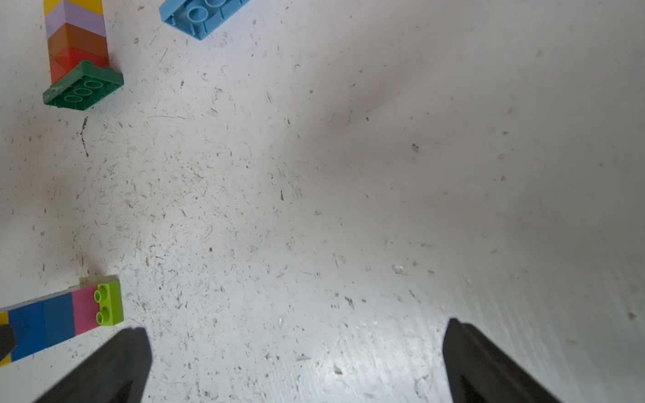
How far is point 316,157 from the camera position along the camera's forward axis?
173mm

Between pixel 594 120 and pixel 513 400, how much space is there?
0.357ft

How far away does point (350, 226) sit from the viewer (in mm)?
168

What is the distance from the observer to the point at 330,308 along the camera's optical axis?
0.573 ft

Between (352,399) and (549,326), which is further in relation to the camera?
(352,399)

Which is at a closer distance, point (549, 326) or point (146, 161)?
point (549, 326)

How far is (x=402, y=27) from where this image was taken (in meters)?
0.150

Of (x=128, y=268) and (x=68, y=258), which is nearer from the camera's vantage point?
(x=128, y=268)

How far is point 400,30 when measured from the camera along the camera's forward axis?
0.151 m

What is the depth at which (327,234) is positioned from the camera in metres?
0.173

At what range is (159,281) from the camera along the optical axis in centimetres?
22.8

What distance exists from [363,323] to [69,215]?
29.0cm

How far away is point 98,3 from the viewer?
0.785ft

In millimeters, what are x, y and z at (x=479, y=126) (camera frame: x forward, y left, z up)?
(142, -69, 32)

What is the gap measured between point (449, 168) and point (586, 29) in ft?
0.228

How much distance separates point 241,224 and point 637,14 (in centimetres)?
20.0

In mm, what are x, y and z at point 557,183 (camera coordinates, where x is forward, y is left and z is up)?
(134, -93, 7)

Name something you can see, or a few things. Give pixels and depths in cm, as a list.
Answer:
- lego column (48,321): 21.2 cm
- dark-green-based column (76,28): 21.8 cm
